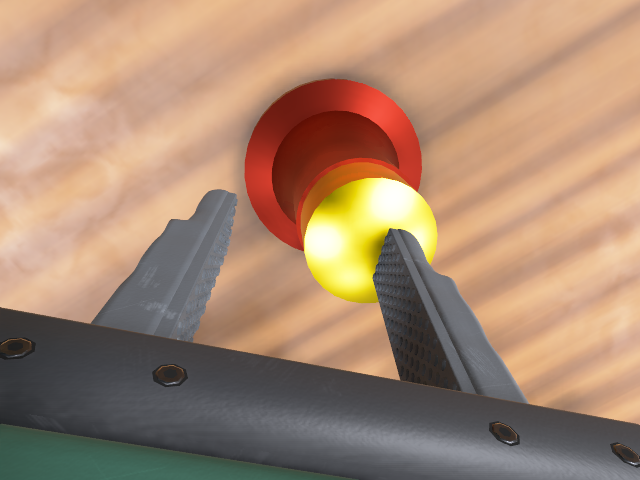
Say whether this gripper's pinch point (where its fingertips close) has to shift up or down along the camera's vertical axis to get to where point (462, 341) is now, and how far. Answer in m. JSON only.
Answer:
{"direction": "down", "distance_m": 0.025}

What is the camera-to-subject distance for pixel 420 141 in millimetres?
329

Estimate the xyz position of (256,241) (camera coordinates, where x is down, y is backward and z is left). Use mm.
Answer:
(1, -345, 46)

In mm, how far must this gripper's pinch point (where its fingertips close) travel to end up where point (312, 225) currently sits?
7

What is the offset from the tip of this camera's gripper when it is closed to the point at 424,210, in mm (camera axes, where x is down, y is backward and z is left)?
(-11, -5, -47)

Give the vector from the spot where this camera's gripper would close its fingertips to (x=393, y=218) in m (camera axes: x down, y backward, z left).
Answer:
(-0.008, 0.001, -0.034)

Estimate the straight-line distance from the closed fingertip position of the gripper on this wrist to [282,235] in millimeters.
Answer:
143

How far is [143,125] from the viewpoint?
309 mm

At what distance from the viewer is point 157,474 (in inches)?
2.00

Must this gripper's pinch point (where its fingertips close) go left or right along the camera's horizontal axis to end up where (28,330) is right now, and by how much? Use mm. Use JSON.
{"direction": "left", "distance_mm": 37}

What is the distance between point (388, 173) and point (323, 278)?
52mm

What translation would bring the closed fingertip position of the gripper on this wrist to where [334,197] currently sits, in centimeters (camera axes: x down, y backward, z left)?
(-1.6, 0.0, -1.1)

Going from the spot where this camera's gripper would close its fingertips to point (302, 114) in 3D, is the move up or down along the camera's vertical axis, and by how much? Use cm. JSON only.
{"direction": "up", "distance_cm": 7.7}

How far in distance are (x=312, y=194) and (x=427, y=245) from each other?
54 millimetres

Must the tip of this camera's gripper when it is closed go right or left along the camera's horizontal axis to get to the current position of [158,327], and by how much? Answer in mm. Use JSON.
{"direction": "left", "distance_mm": 27}

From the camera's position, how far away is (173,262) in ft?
0.381

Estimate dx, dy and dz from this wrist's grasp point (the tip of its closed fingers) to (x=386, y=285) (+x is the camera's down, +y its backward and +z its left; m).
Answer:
(0.017, 0.017, -0.029)

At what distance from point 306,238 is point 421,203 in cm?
4.9

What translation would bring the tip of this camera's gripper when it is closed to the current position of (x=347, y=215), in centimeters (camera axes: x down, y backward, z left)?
(-0.9, 0.1, -1.6)

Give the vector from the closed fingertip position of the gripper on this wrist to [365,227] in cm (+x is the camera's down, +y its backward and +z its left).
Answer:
(-0.4, 0.0, -2.3)
